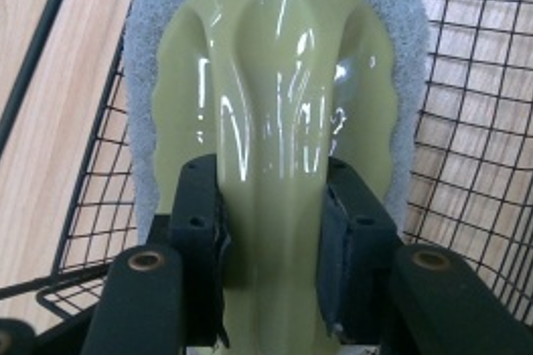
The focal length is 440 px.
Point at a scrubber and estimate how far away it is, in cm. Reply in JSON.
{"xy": [276, 41], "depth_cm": 8.8}
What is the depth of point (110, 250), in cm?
25.0
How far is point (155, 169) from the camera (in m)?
0.122
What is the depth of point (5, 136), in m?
0.117
